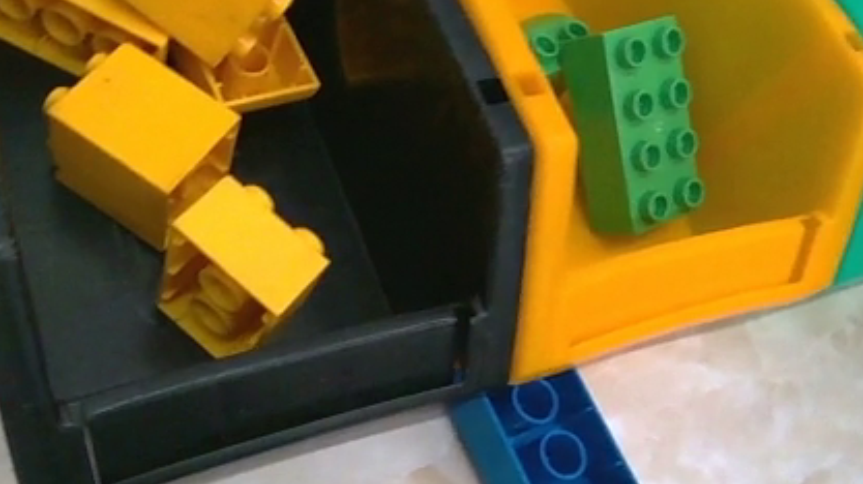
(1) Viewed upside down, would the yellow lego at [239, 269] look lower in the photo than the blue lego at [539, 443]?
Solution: yes
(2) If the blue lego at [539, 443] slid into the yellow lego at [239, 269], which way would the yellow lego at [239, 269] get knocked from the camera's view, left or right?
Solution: left
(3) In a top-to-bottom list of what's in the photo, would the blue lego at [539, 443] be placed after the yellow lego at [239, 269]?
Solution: yes
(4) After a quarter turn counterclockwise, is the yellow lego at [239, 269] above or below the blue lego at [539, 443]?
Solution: below
